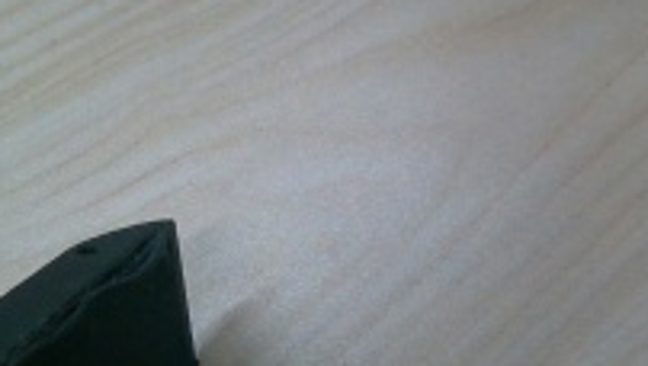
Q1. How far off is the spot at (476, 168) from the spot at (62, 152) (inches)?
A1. 3 in or so.

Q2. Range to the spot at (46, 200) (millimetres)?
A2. Somewhere near 119 mm.

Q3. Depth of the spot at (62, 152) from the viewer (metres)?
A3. Roughly 0.12 m from the viewpoint.

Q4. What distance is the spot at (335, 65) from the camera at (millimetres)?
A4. 122 mm from the camera.

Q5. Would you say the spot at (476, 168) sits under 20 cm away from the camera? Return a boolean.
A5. True

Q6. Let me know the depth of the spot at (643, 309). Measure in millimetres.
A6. Looks like 92 mm.

